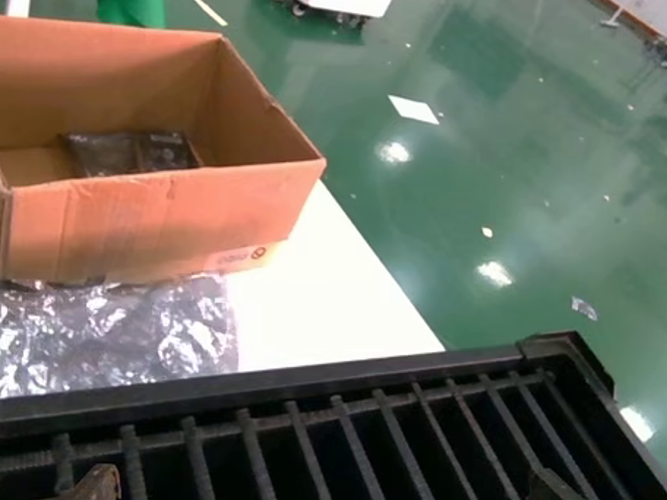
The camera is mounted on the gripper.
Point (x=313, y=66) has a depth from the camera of 291 centimetres.
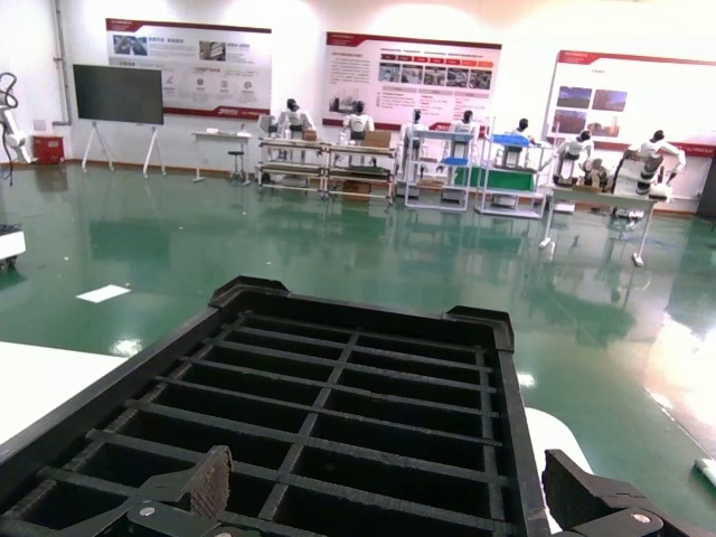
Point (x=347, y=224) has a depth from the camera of 510 centimetres.
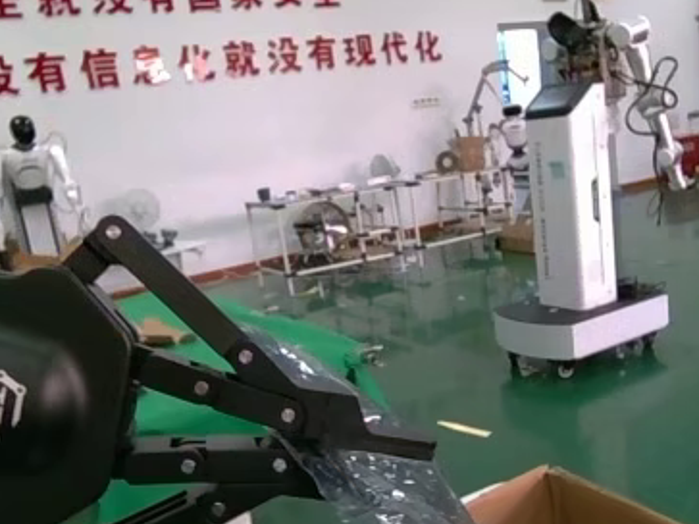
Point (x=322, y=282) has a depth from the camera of 624 centimetres.
